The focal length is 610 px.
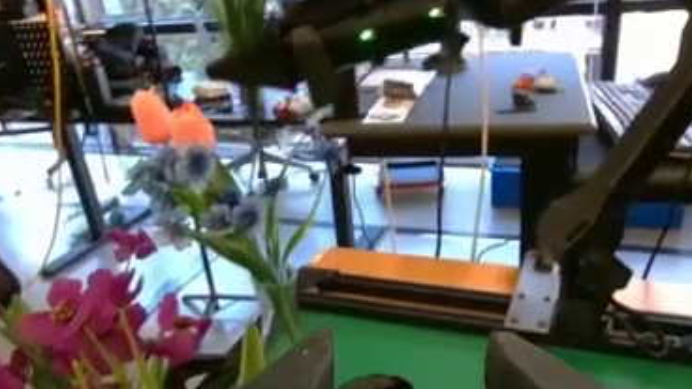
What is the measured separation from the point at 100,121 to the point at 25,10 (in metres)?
0.44

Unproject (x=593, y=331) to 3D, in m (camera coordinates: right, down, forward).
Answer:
(0.278, 0.155, 0.667)

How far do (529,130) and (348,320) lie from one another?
17.28 inches

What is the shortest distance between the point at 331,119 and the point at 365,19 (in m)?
0.62

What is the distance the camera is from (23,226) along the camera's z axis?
11.173 feet

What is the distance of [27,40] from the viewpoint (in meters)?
2.27

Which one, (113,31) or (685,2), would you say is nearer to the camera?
(685,2)

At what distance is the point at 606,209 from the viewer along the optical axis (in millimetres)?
626

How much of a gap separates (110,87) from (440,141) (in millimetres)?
1868

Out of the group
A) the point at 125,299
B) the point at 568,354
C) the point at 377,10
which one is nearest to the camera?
the point at 125,299

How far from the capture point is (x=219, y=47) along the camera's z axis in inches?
19.58

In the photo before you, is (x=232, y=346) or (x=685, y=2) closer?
(x=685, y=2)

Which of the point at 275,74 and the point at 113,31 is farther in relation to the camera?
the point at 113,31

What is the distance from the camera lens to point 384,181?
3.07m

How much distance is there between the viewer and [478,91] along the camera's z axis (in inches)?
45.62

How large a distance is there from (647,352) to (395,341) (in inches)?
10.96

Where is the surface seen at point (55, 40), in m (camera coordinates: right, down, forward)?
(-1.022, -0.537, 2.217)

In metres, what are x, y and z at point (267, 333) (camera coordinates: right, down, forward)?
(-0.081, 0.145, 0.625)

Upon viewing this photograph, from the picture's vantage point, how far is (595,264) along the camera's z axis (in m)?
0.64

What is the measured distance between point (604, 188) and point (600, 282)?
0.332ft

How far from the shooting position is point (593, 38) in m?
3.09

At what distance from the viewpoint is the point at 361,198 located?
3153 mm

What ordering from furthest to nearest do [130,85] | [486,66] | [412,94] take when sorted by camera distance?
1. [130,85]
2. [486,66]
3. [412,94]
